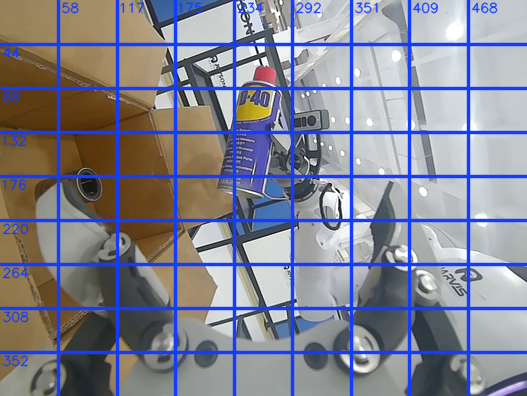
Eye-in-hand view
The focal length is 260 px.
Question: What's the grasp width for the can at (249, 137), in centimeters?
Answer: Close to 5.6 cm.

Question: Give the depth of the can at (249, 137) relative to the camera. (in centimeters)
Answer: Close to 34.5 cm.

